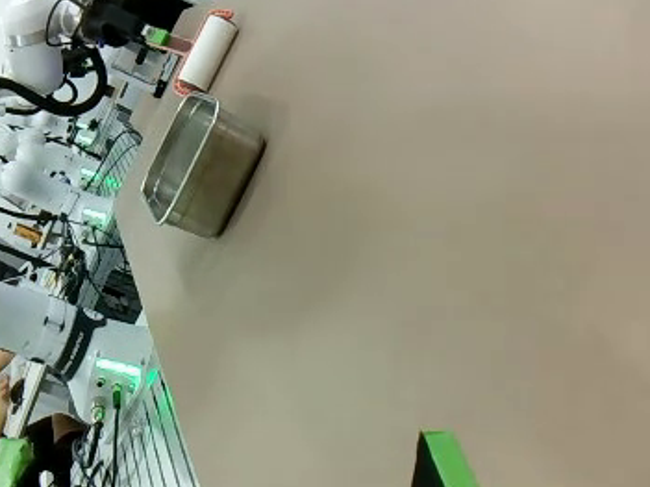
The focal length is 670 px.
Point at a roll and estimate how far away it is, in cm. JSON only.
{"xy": [199, 67], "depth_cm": 88.9}
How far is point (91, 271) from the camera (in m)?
2.238
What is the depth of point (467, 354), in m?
0.277
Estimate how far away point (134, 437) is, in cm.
108.8
